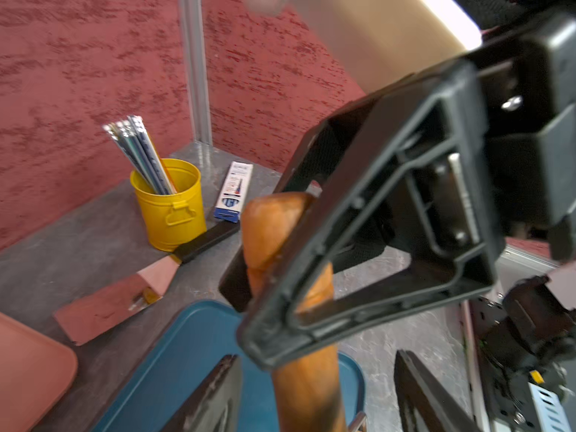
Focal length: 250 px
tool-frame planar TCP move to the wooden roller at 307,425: left 0.004 m, down 0.009 m
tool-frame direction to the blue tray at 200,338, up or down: down
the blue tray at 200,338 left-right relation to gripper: left
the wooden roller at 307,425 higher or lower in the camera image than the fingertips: lower
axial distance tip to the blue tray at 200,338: 0.173 m
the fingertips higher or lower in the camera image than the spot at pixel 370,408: higher
